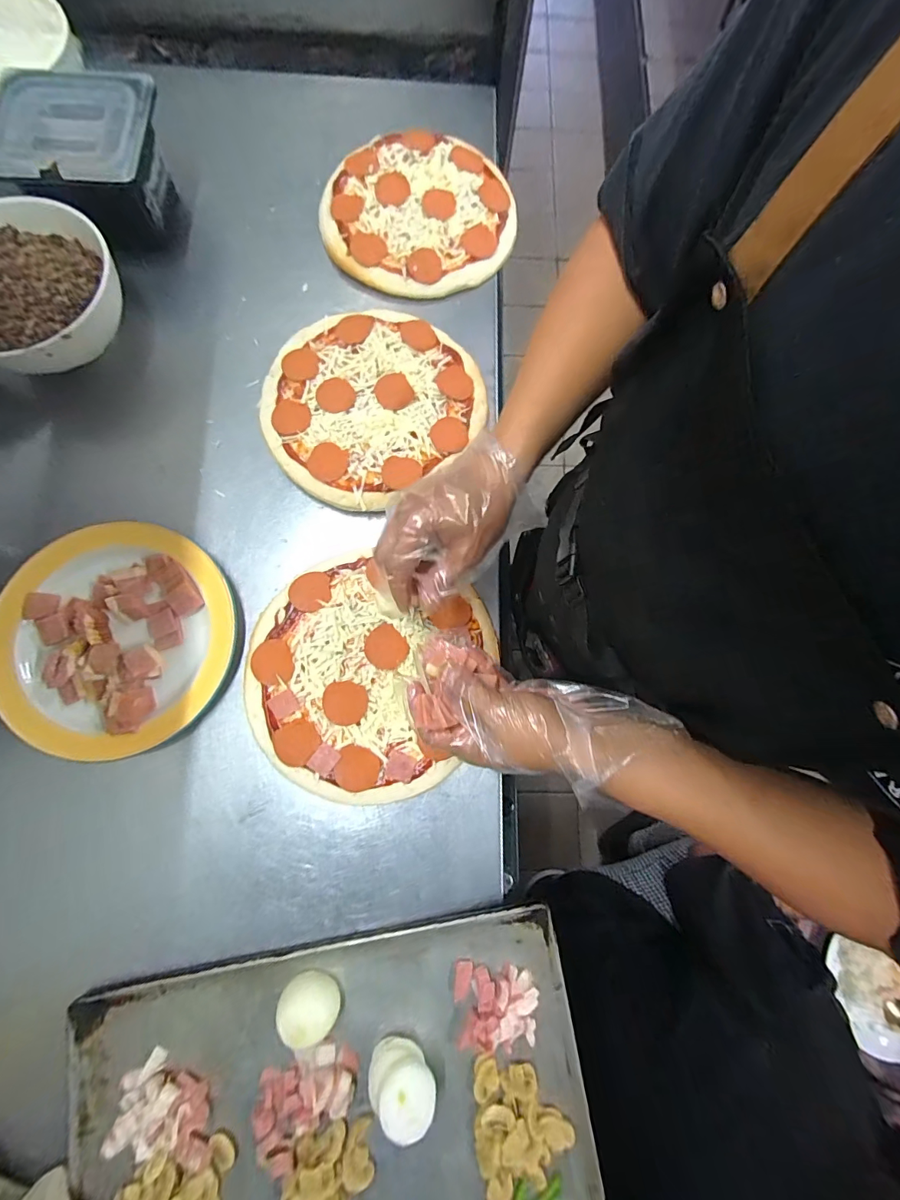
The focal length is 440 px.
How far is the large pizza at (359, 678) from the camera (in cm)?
46.0
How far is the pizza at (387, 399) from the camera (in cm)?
51.7
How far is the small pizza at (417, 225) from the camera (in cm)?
57.1
